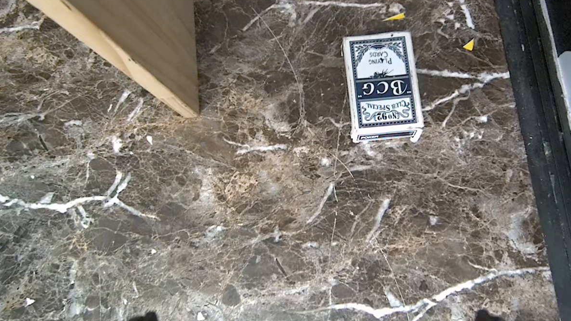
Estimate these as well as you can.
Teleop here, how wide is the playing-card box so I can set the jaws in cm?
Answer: 6.5 cm
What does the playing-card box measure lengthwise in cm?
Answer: 9.5 cm
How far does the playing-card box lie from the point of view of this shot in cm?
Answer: 30.2 cm
